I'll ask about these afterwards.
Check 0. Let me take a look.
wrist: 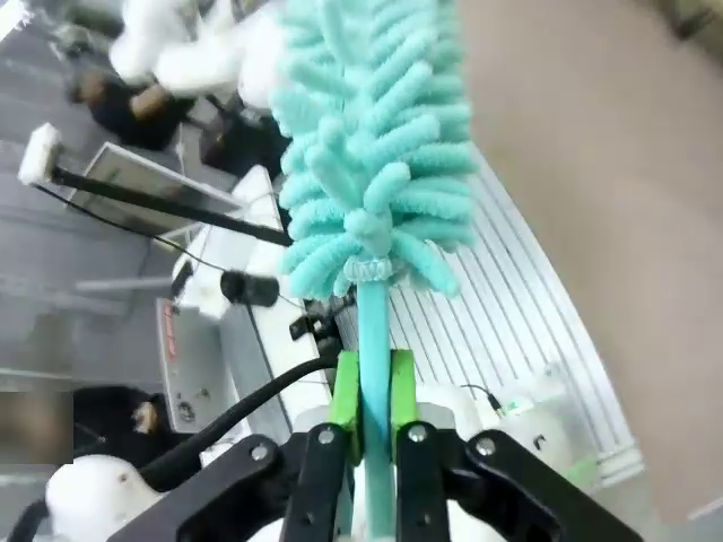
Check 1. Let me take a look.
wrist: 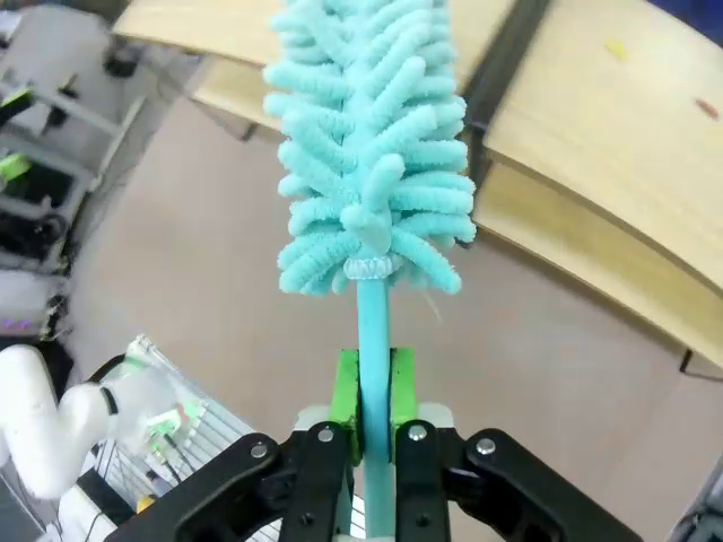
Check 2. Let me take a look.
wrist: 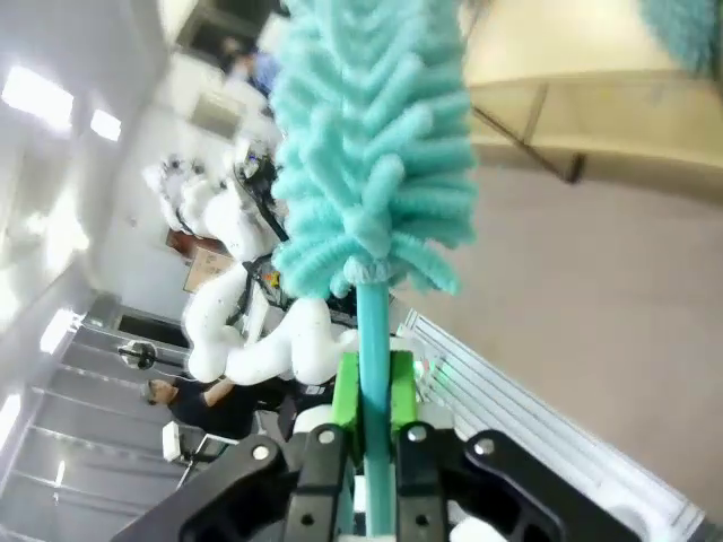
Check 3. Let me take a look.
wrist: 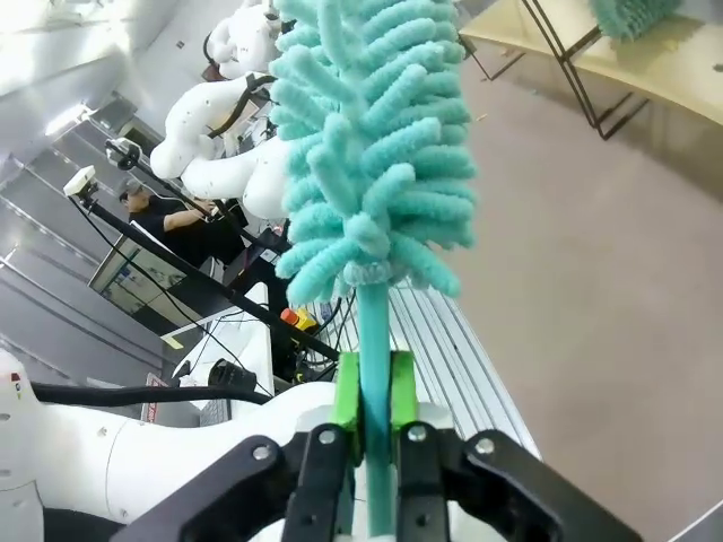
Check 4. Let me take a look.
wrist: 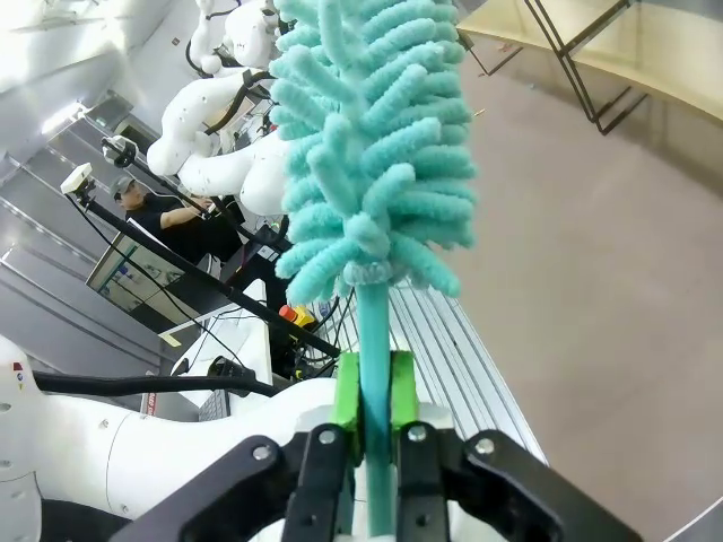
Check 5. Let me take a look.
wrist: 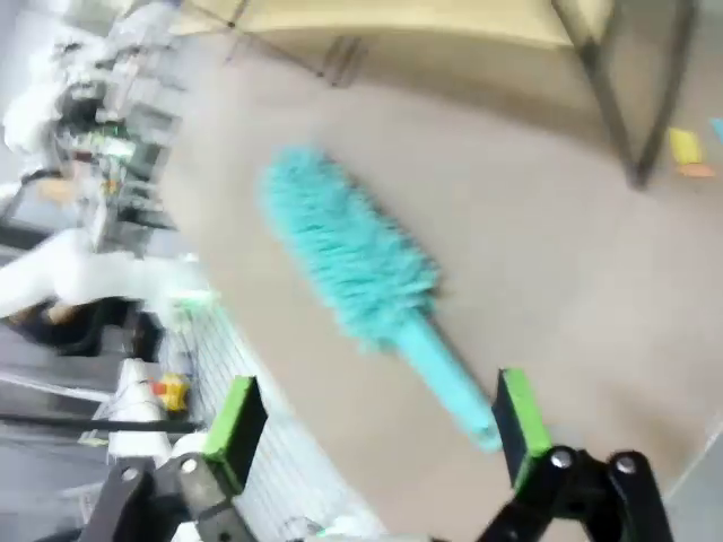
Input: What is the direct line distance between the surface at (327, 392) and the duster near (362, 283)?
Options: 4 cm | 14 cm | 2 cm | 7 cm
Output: 14 cm
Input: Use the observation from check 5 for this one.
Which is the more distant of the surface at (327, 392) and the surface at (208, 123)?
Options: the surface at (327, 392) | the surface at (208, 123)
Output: the surface at (208, 123)
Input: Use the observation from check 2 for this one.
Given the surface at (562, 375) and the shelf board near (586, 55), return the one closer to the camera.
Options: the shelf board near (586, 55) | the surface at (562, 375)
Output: the shelf board near (586, 55)
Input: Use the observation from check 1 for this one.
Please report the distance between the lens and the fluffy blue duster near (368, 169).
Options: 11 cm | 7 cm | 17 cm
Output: 11 cm
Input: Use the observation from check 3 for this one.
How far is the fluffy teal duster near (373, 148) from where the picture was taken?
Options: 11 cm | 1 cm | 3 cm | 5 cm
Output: 11 cm
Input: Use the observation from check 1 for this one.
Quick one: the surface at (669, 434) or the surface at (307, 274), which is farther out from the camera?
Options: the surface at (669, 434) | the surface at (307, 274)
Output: the surface at (669, 434)
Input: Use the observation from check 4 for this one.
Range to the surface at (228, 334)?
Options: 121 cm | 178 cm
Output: 121 cm
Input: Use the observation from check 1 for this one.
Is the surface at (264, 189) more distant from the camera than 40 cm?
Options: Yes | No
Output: Yes
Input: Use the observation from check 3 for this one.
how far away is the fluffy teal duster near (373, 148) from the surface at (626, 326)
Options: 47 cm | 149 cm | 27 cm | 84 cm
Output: 47 cm
